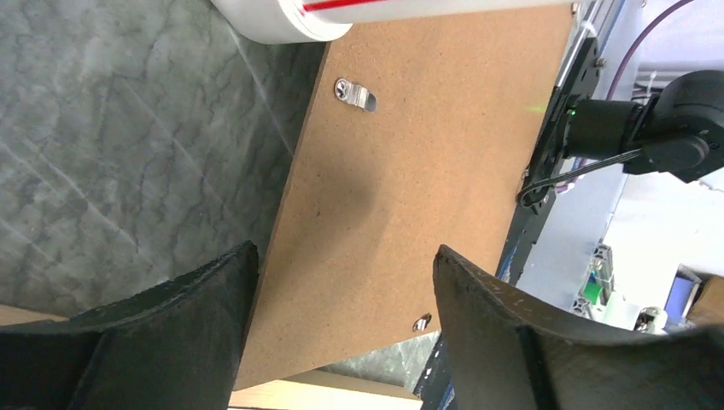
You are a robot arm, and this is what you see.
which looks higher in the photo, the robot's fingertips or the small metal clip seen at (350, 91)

In the photo, the small metal clip seen at (350, 91) appears higher than the robot's fingertips.

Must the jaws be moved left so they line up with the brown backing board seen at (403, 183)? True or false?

False

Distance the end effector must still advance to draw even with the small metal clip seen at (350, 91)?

Counting only the direction the gripper points, the small metal clip seen at (350, 91) is ahead of the jaw tips by 0.040 meters.

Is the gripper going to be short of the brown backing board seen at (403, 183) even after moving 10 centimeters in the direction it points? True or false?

False

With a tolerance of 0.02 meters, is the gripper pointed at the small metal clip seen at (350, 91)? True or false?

False

